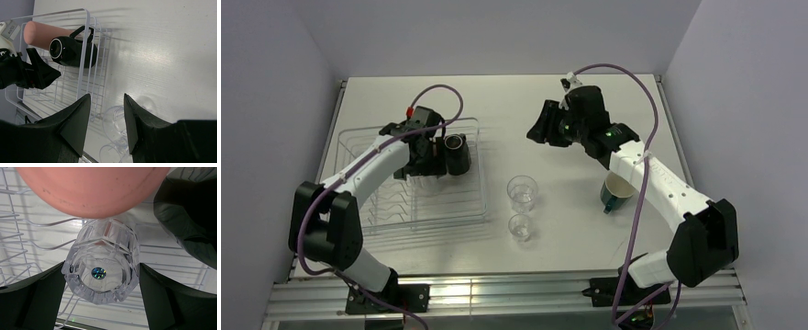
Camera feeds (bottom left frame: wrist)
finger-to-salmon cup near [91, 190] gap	11.0 centimetres
